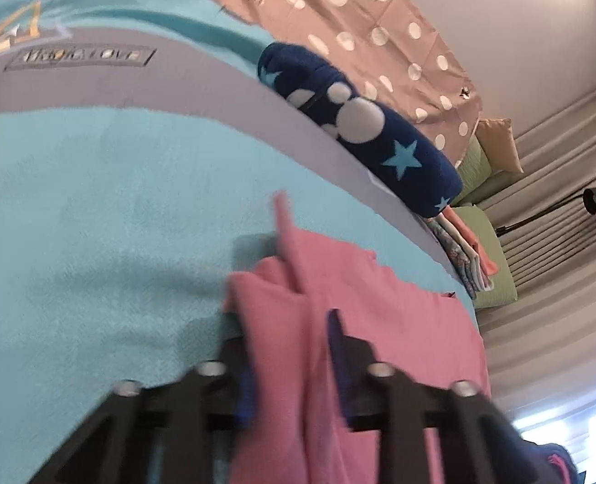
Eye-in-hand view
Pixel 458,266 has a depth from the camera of 45.8 cm.
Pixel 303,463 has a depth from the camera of 8.6 cm.
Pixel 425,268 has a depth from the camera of 31.6 cm.
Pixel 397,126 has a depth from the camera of 34.0 cm.
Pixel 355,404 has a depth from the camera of 6.9 cm.
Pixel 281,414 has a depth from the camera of 9.0 cm.
